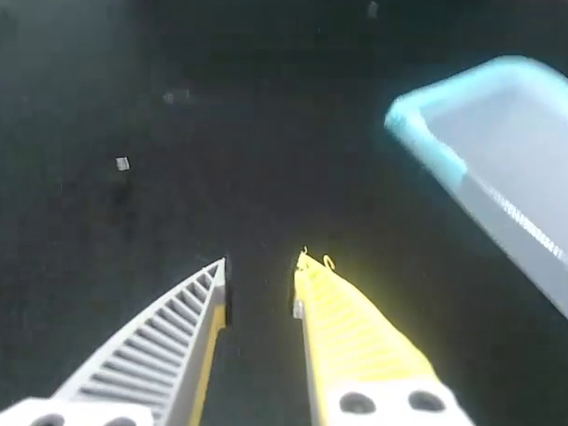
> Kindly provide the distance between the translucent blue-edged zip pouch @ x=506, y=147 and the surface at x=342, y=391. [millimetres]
Straight line: 258 mm.
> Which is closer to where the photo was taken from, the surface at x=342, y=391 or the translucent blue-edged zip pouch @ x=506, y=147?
It looks like the surface at x=342, y=391 is nearer.
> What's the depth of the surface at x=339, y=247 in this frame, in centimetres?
The surface at x=339, y=247 sits about 24.4 cm away.
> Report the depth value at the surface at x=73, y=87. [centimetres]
It's roughly 31.6 cm from the lens.
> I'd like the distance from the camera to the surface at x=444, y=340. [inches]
Approximately 8.5 in.
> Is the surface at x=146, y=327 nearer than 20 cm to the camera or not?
Yes
